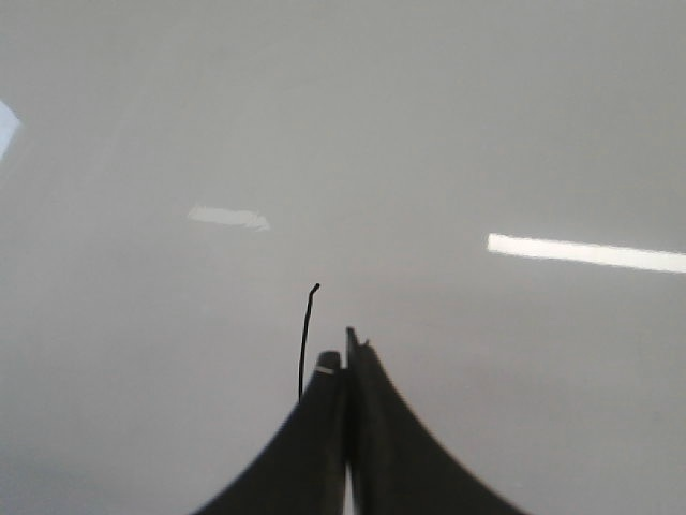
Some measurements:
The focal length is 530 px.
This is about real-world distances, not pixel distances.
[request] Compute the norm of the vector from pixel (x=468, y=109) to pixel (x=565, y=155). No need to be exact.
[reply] 75 millimetres
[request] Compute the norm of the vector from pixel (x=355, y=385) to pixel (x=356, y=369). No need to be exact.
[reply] 7 millimetres
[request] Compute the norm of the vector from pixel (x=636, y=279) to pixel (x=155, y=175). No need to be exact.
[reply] 391 millimetres
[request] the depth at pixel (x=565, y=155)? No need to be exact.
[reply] 366 millimetres
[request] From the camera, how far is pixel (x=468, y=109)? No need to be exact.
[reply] 390 millimetres
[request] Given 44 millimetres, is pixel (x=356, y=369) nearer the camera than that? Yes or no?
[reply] no
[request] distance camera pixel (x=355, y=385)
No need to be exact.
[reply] 95 millimetres
